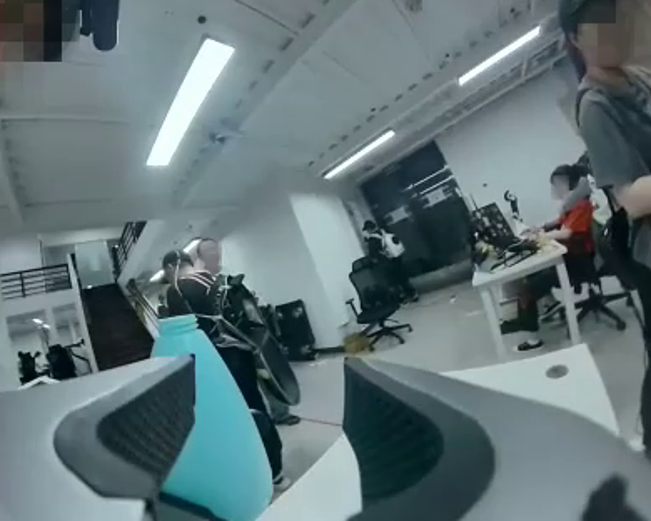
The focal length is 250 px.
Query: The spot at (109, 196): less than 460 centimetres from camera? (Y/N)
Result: Y
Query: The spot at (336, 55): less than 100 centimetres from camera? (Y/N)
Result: N
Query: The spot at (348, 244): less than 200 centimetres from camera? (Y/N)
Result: N
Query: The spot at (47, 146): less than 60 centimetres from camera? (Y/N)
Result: N
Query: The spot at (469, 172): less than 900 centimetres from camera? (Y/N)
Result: Y
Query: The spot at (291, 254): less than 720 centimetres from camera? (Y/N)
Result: Y
